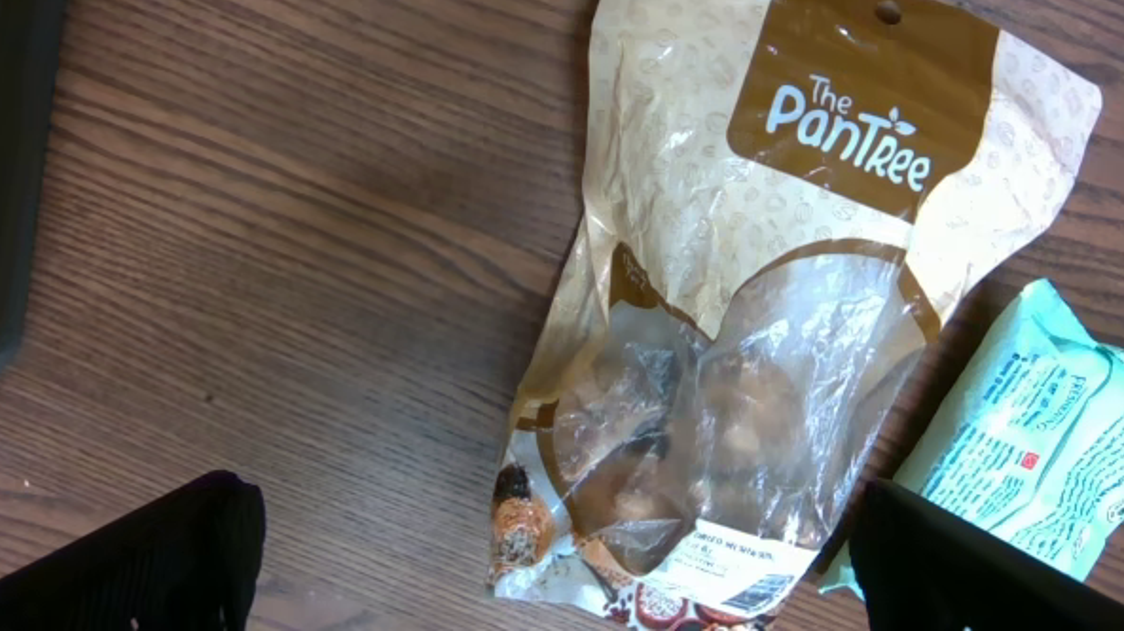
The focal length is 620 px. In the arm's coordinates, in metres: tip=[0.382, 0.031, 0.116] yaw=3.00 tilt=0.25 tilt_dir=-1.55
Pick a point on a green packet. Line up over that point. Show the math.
Green packet: at (1030, 457)
Where the gripper would land: (557, 322)
Error right in the picture ≈ 0.150 m
Error up in the picture ≈ -0.036 m
Picture right, in the arm's axes = (cos(yaw), sin(yaw)) = (cos(3.00), sin(3.00)) = (-0.990, 0.141)
Picture up, in the arm's axes = (-sin(yaw), cos(yaw)) = (-0.141, -0.990)
Move = error right * picture right + error up * picture up = 0.150 * (-0.990, 0.141) + (-0.036) * (-0.141, -0.990) = (-0.143, 0.057) m
New position = tip + move = (0.382, 0.031) + (-0.143, 0.057) = (0.239, 0.088) m
Distance to move = sqrt((-0.143)^2 + 0.057^2) = 0.154 m
Lined up already (within 0.02 m)? 0.154 >= 0.02, so no
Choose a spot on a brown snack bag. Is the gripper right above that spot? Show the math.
Brown snack bag: at (836, 141)
Where the gripper would land: (557, 322)
Error right in the picture ≈ 0.073 m
Error up in the picture ≈ 0.059 m
Picture right, in the arm's axes = (cos(yaw), sin(yaw)) = (cos(3.00), sin(3.00)) = (-0.990, 0.141)
Picture up, in the arm's axes = (-sin(yaw), cos(yaw)) = (-0.141, -0.990)
Move = error right * picture right + error up * picture up = 0.073 * (-0.990, 0.141) + 0.059 * (-0.141, -0.990) = (-0.081, -0.048) m
New position = tip + move = (0.382, 0.031) + (-0.081, -0.048) = (0.301, -0.017) m
Distance to move = sqrt((-0.081)^2 + (-0.048)^2) = 0.094 m
Lined up (within 0.02 m)? 0.094 >= 0.02, so no
